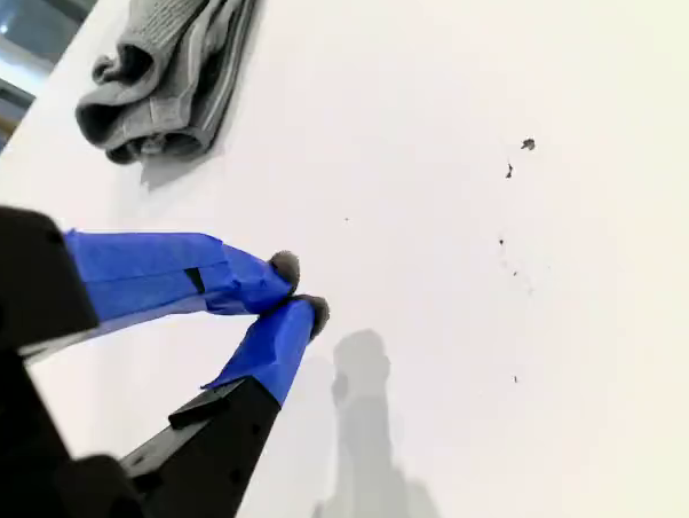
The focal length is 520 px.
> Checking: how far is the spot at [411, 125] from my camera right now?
Approximately 0.177 m.
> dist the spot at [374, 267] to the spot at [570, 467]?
Roughly 0.079 m in a straight line.
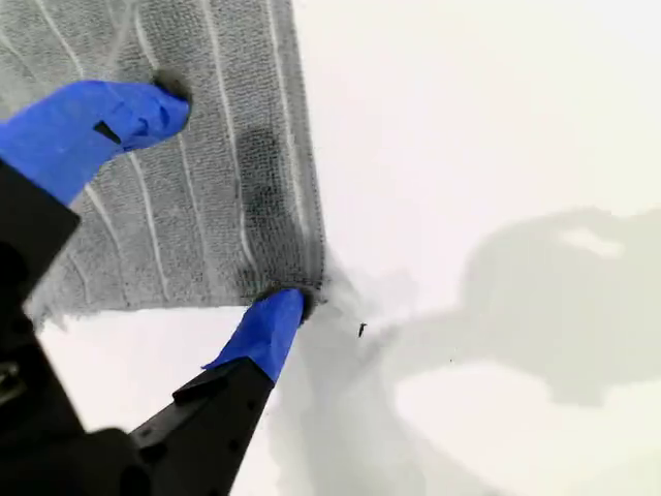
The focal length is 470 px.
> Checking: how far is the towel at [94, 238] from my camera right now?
Approximately 0.185 m.
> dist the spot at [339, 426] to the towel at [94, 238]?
Roughly 0.123 m in a straight line.
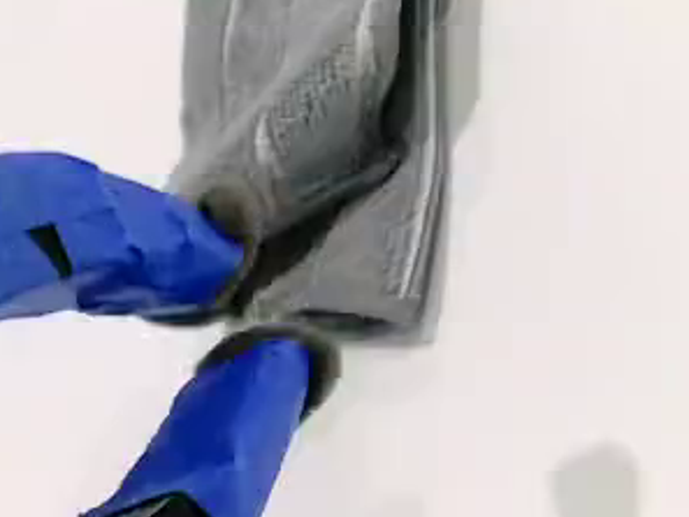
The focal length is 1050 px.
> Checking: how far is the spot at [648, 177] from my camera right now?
Approximately 0.191 m.
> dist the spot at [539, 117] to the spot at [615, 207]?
Roughly 0.027 m in a straight line.
